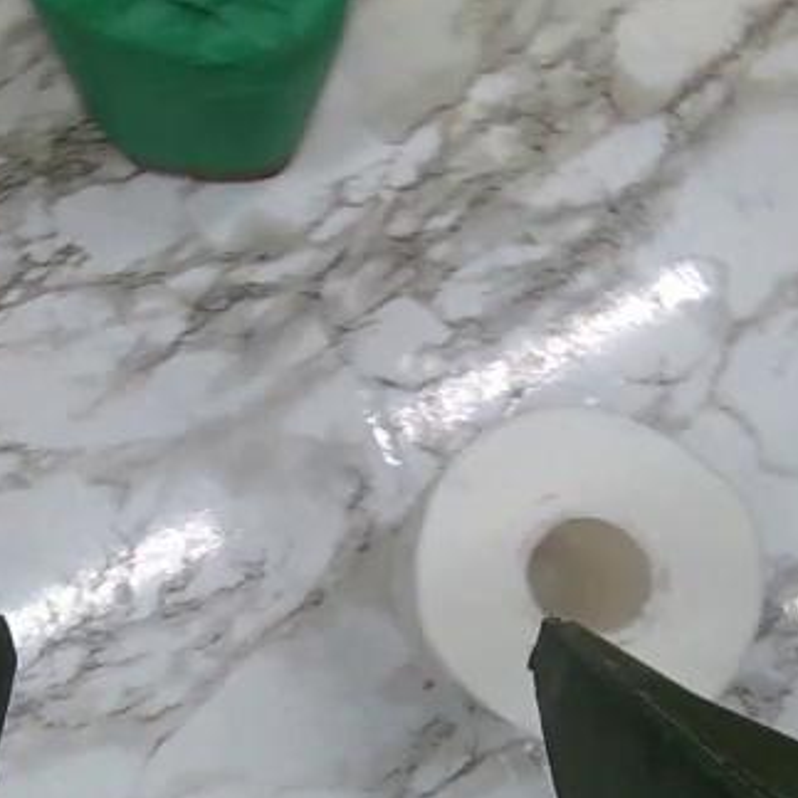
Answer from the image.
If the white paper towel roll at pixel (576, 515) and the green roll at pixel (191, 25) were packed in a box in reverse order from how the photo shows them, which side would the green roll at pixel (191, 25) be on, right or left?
right
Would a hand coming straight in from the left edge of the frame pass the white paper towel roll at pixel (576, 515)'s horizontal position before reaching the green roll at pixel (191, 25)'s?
no
